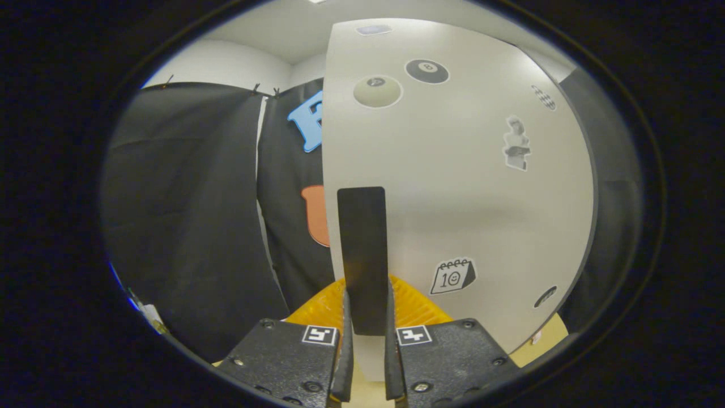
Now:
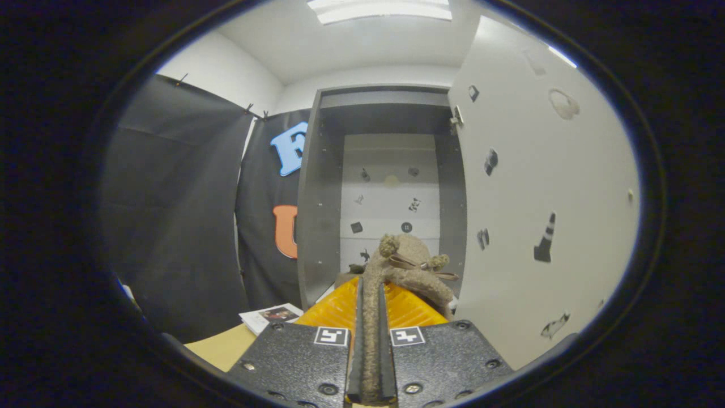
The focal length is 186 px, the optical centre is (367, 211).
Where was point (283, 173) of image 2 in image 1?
[307, 149]
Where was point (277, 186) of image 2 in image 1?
[302, 165]
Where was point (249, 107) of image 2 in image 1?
[256, 88]
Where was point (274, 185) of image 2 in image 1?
[299, 163]
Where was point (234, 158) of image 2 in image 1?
[247, 143]
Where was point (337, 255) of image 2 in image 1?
hidden
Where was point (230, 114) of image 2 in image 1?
[234, 99]
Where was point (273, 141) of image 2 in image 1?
[290, 117]
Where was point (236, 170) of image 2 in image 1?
[252, 155]
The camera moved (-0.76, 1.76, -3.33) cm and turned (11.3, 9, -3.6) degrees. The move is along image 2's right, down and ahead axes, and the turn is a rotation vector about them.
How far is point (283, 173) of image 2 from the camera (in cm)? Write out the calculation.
In image 1: (307, 149)
Lens distortion: too large to triangulate
Estimated depth ≈ 91.2 cm
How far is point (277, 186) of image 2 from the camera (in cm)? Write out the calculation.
In image 1: (302, 165)
Lens distortion: too large to triangulate
Estimated depth ≈ 90.2 cm
